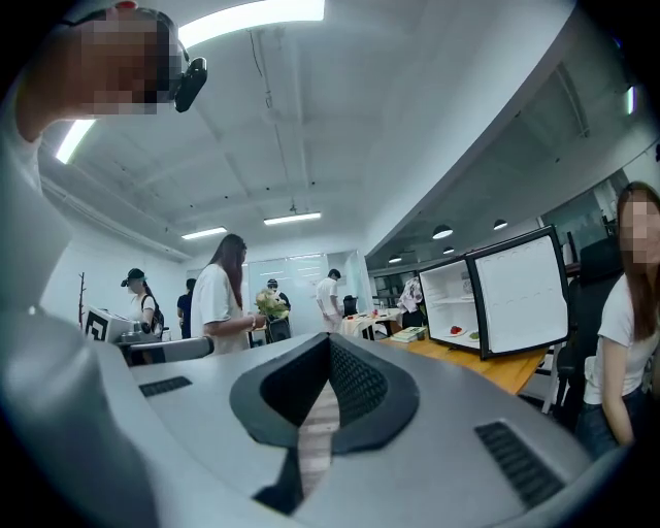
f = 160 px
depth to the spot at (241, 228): 420 cm
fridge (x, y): (453, 299)
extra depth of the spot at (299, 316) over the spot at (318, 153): 132 cm
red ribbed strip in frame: no
